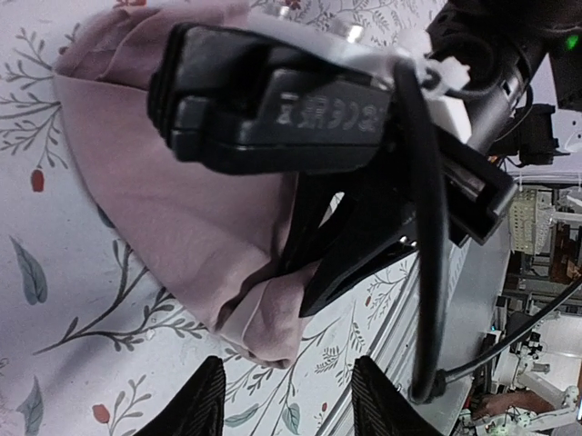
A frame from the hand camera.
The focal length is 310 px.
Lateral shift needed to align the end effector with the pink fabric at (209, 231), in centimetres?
3.4 to the left

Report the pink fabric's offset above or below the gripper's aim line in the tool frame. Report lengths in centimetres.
2.5 up

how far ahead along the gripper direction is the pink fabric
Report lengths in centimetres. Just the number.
5.1

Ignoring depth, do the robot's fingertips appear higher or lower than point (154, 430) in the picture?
higher

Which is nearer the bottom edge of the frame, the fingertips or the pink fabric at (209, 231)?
the fingertips

